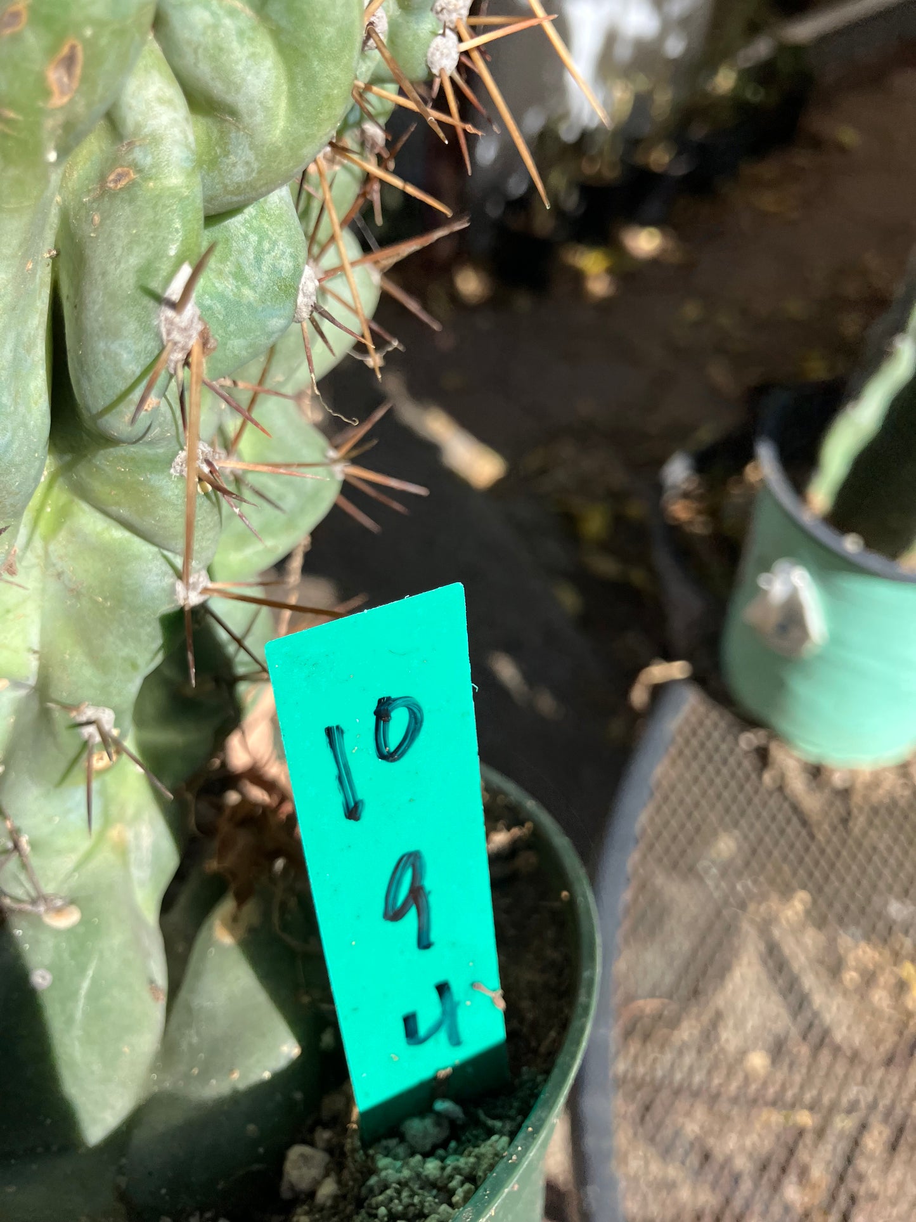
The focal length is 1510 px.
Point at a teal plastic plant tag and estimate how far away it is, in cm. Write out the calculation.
Pixel: (395, 850)
Edges: (370, 615), (424, 1108)
Size in the image = √((424 - 370)² + (1108 - 615)²) = 496 px
Real size ≈ 7.8 cm
Depth = focal length × real size / size in the image = 1510 × 7.8 / 496 = 23.7 cm
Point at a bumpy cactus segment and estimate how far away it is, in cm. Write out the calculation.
Pixel: (127, 243)
Edges: (101, 430), (153, 42)
Size in the image = √((153 - 101)² + (430 - 42)²) = 391 px
Real size ≈ 4.7 cm
Depth = focal length × real size / size in the image = 1510 × 4.7 / 391 = 18.2 cm
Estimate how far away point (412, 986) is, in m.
0.252
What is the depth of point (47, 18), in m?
0.163
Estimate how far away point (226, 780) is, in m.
0.308
